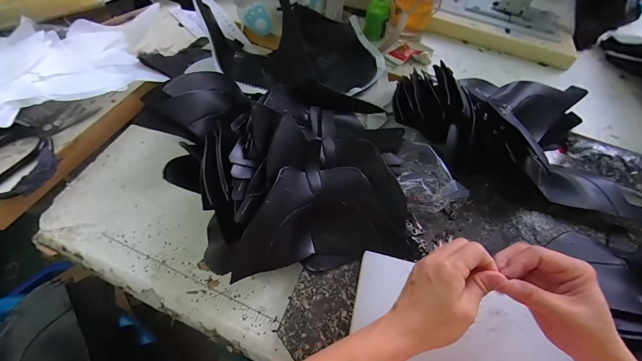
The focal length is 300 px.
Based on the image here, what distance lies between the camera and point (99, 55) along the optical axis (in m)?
0.526

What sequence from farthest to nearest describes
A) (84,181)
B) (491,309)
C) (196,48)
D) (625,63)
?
(625,63), (196,48), (84,181), (491,309)

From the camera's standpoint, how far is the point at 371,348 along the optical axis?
0.820 ft

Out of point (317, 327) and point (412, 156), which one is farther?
point (412, 156)

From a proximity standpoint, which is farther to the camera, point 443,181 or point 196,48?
point 196,48

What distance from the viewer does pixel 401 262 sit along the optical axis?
14.89 inches

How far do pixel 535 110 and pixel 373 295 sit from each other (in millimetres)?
465

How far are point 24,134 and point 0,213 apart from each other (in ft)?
0.409

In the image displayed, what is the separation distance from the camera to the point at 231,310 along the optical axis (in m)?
0.383

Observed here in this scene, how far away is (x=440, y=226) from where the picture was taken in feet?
1.431

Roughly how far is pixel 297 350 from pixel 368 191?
0.697ft

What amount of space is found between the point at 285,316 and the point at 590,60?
1.045 metres

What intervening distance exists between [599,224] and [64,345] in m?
0.776

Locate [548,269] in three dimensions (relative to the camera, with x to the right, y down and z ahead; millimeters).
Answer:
(202, 79, 268)

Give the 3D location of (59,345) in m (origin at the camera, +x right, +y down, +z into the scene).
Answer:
(-0.353, 0.223, 0.407)

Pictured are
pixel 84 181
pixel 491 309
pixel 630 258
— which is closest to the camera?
pixel 491 309

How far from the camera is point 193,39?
2.020ft

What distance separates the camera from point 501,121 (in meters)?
0.449

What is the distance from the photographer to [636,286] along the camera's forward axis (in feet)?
1.179

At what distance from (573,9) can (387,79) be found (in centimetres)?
69.4

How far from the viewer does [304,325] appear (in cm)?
36.2

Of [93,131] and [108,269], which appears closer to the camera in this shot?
[108,269]

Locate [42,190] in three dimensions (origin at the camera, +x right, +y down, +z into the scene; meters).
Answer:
(-0.418, 0.015, 0.452)
